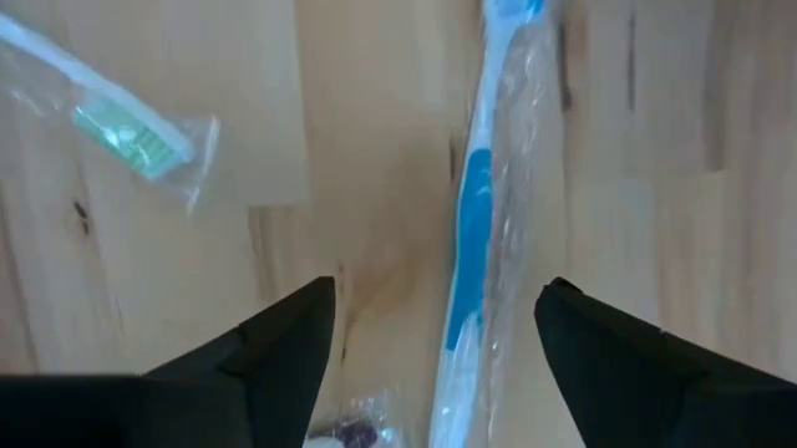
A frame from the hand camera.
What planar nudge makes the fingers point straight at the toothbrush at pixel (446, 424) (centimeters)? right: 0.5 centimetres, then down: 5.4 centimetres
how far in front of the tool tip is the toothbrush at pixel (446, 424), along the approach
Report lengths in centimeters. about 0.7 centimetres
